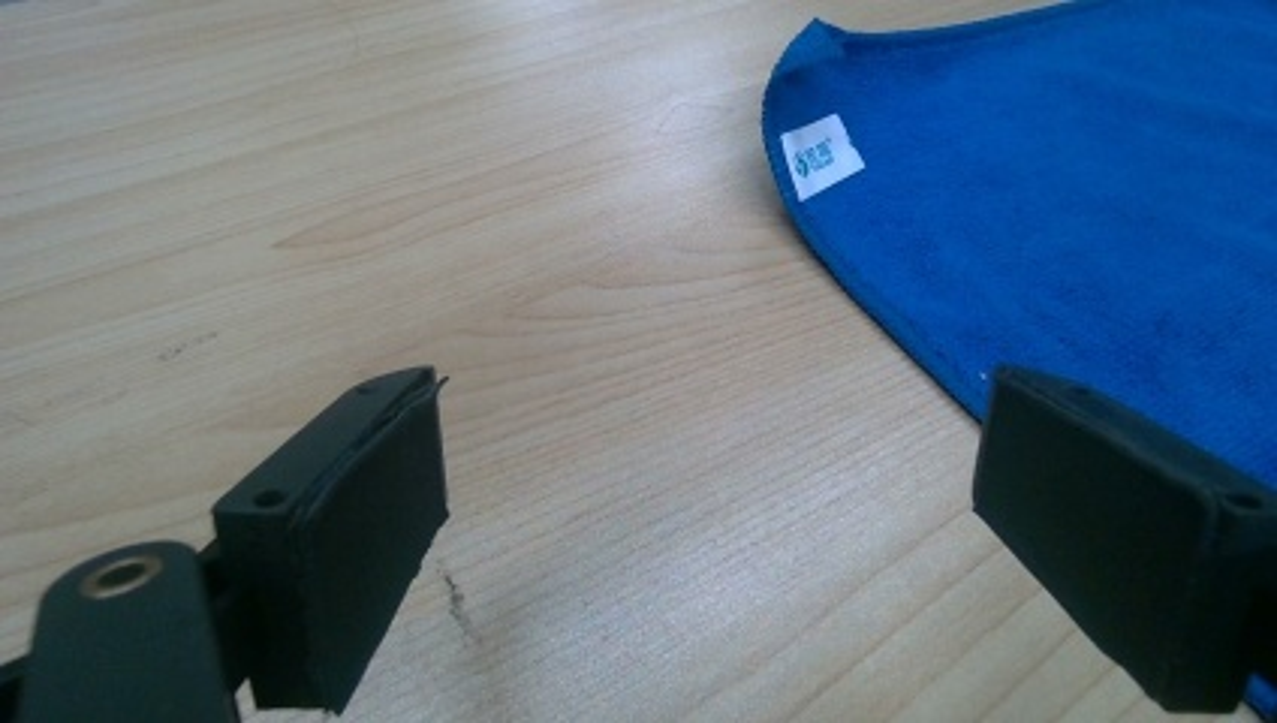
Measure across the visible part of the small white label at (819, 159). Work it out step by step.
Physical size: about 2.1 cm
Edge pixels: (802, 127), (834, 185)
Size in the image = sqrt((834 - 802)^2 + (185 - 127)^2) = 66 px
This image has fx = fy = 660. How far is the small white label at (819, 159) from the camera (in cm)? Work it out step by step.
Depth = focal length * physical size / size in the image = 660 * 2.1 / 66 = 21.0 cm
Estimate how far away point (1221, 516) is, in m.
0.062
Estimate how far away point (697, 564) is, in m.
0.139
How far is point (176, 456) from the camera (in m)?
0.147
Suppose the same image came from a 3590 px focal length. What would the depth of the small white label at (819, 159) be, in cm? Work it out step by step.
Depth = focal length * physical size / size in the image = 3590 * 2.1 / 66 = 114.2 cm
